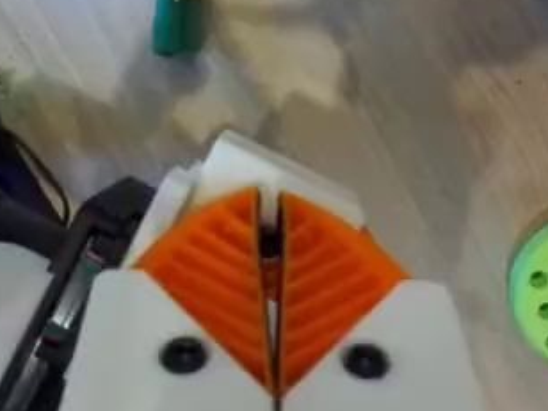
Q: Which lies at the greater depth: the spot at 24,34 or the spot at 230,370?
A: The spot at 24,34.
Q: What is the distance between the camera and the spot at 228,169? Write numbers in words.
A: Twenty centimetres.
Q: What's the distance from my viewpoint to the spot at 322,38? Write numbers in words.
A: Thirty-five centimetres.
Q: Give me the range from the camera to the spot at 257,127. Write numbers in words.
A: Thirty-seven centimetres.
Q: depth of the spot at 194,324
Write numbers in words.
A: Fourteen centimetres.
